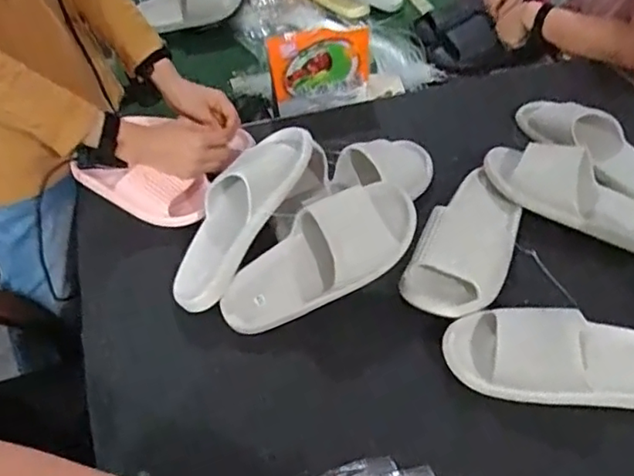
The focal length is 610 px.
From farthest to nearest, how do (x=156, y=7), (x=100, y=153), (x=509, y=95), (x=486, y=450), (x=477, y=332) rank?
(x=156, y=7) → (x=509, y=95) → (x=100, y=153) → (x=477, y=332) → (x=486, y=450)

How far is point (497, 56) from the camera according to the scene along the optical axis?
1290mm

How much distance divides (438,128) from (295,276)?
1.849 ft

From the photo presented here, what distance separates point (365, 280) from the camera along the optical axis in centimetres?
73.7

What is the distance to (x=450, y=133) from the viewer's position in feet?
3.852

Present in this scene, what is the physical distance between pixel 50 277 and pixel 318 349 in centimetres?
56.5

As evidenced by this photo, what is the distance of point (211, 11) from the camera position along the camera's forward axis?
140.3 centimetres

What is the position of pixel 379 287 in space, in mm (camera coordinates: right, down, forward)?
(77, 61, 754)

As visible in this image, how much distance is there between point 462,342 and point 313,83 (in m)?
0.549

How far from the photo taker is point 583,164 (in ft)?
2.757

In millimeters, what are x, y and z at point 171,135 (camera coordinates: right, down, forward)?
(-206, -145, 857)

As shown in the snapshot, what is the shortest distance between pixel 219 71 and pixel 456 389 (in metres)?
1.021

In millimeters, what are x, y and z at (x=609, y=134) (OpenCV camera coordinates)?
(445, -157, 941)

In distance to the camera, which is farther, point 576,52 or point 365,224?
point 576,52

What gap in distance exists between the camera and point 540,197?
2.796ft

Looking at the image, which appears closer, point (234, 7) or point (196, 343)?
point (196, 343)

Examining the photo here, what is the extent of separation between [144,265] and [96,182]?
0.197 meters

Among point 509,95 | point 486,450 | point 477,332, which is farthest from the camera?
point 509,95

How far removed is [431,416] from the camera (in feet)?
2.183

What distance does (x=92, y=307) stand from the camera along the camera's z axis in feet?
2.502

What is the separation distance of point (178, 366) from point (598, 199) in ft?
1.973

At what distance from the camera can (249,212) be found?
77.7cm
